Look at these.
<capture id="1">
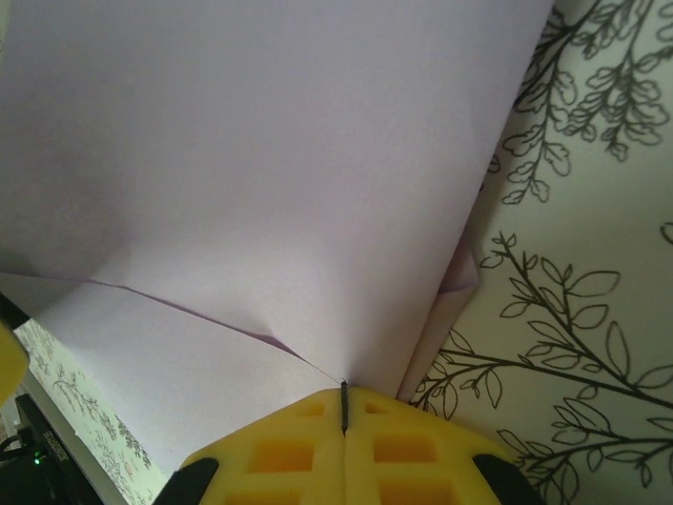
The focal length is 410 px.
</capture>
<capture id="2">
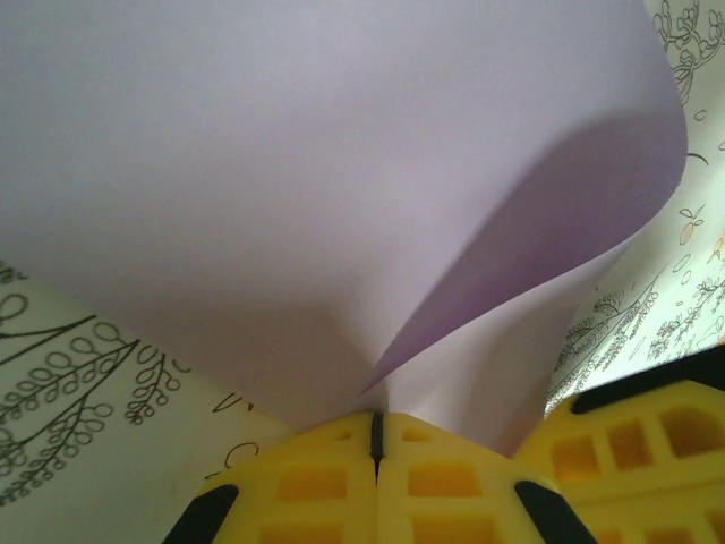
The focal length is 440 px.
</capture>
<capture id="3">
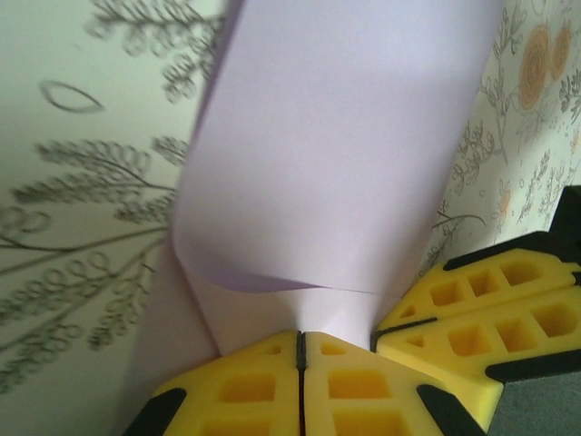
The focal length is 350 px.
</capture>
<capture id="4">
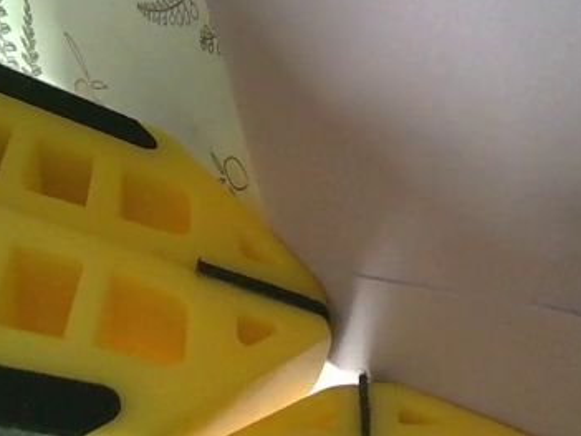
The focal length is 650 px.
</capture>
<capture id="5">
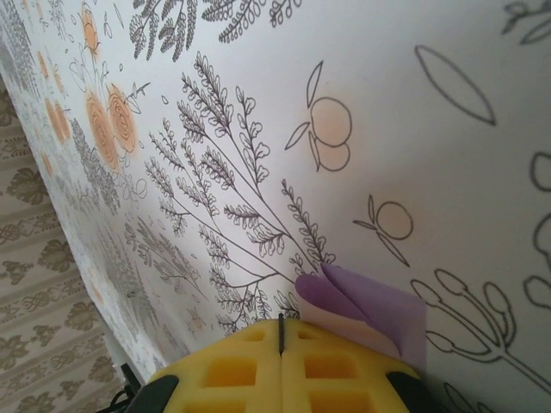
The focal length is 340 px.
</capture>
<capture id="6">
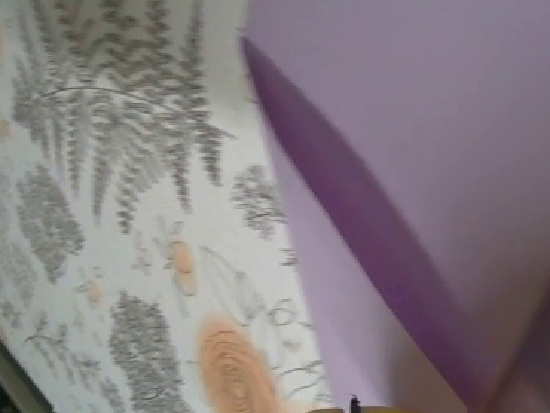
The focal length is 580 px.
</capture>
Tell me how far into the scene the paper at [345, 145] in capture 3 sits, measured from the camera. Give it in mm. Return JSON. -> {"estimate_mm": 90}
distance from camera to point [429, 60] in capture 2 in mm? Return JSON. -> {"estimate_mm": 73}
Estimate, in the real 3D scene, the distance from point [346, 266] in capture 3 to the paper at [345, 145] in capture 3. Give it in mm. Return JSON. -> {"estimate_mm": 35}
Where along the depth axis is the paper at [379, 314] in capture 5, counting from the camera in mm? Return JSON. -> {"estimate_mm": 66}
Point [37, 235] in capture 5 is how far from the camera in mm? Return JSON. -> {"estimate_mm": 617}
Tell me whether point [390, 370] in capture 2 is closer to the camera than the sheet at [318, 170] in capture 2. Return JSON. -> {"estimate": false}
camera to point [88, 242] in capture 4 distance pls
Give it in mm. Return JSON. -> {"estimate_mm": 77}
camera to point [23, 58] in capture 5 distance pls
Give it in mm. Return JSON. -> {"estimate_mm": 302}
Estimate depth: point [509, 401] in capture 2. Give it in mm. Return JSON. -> {"estimate_mm": 121}
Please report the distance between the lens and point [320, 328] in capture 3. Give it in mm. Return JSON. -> {"estimate_mm": 101}
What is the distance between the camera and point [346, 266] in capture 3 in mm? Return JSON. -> {"estimate_mm": 102}
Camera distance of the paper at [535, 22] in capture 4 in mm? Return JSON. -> {"estimate_mm": 56}
